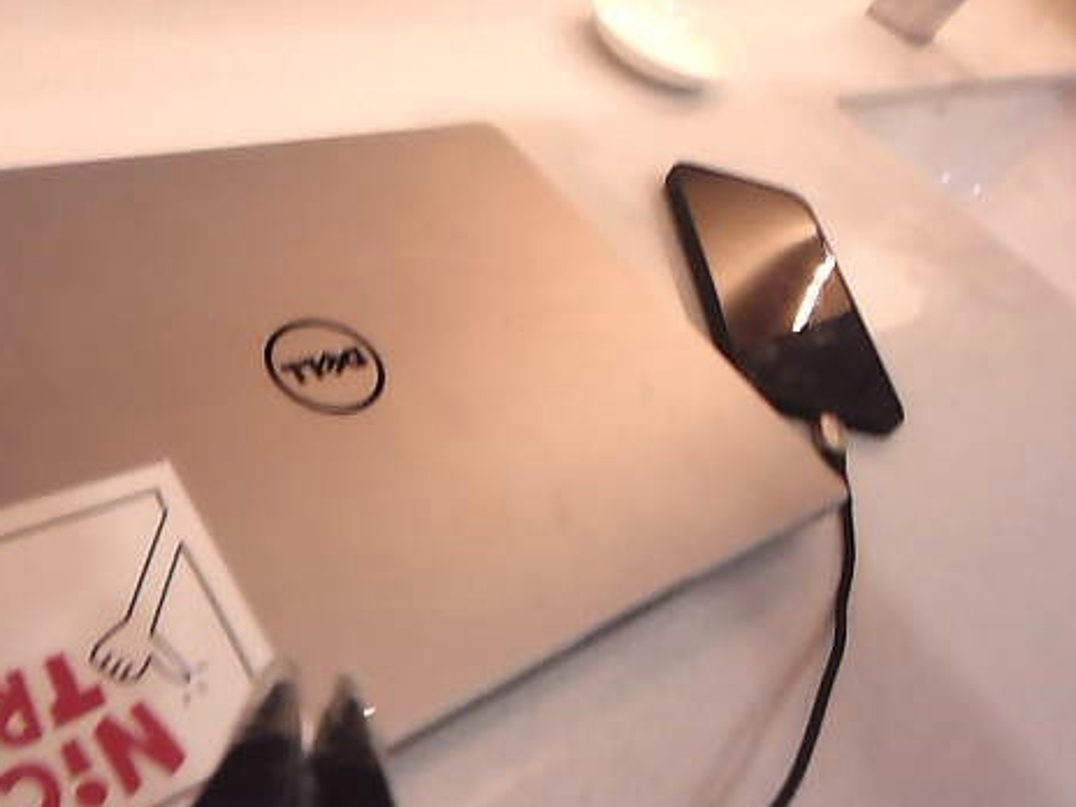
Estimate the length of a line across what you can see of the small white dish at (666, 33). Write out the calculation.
Physical size ≈ 9.5 cm
Edge pixels: (589, 2), (722, 69)
Apparent size = √((722 - 589)² + (69 - 2)²) = 149 px
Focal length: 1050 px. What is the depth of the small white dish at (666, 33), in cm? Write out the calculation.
Depth = focal length · physical size / apparent size = 1050 · 9.5 / 149 = 66.9 cm
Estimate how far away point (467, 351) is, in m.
0.369
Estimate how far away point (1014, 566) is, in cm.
41.3
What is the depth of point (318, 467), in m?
0.309
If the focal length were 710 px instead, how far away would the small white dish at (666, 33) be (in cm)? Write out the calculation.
Depth = focal length · physical size / apparent size = 710 · 9.5 / 149 = 45.3 cm
